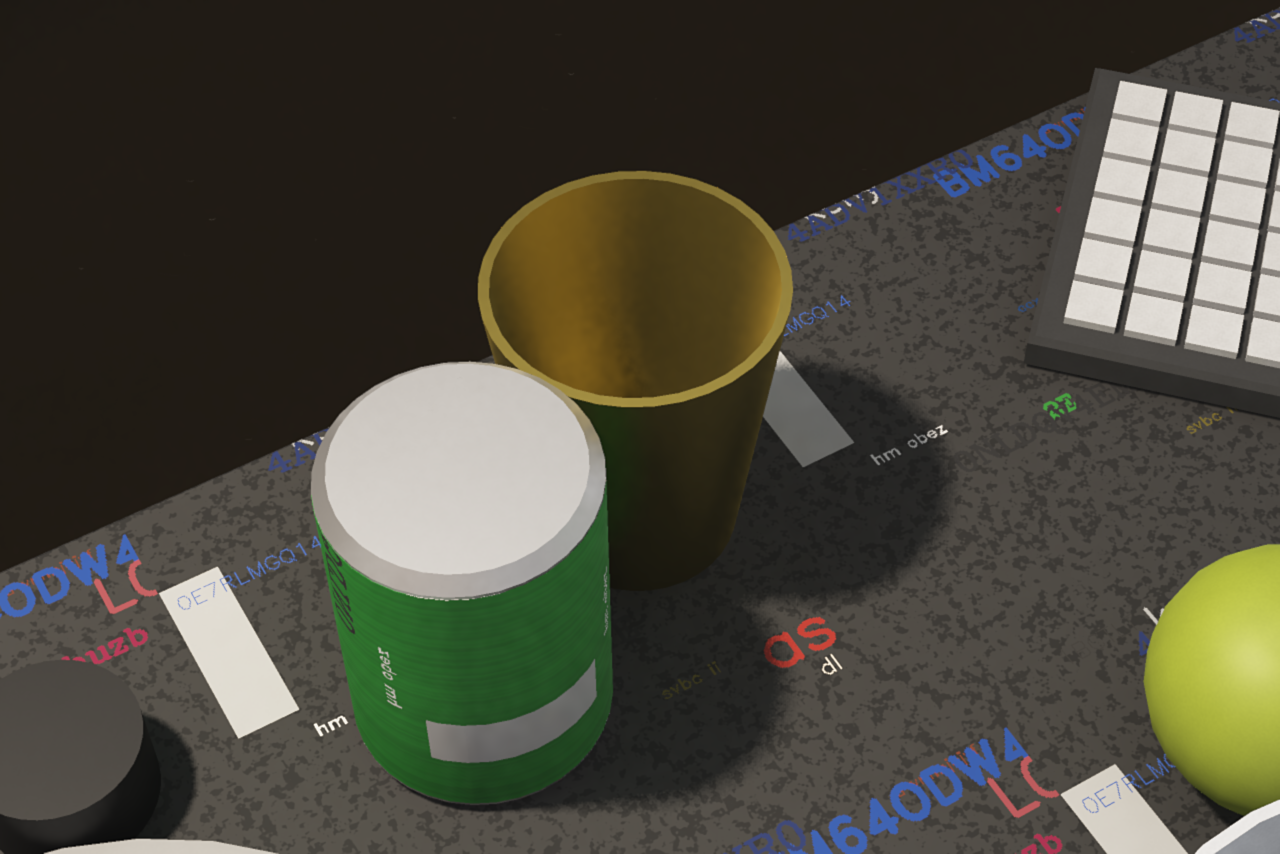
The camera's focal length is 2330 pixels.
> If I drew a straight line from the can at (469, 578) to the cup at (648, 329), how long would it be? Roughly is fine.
About 15 centimetres
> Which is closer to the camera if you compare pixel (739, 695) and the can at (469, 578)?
The can at (469, 578)
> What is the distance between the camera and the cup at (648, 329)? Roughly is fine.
About 69 centimetres
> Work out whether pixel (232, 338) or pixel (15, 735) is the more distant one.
Pixel (232, 338)
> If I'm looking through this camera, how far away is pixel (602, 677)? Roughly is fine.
About 64 centimetres
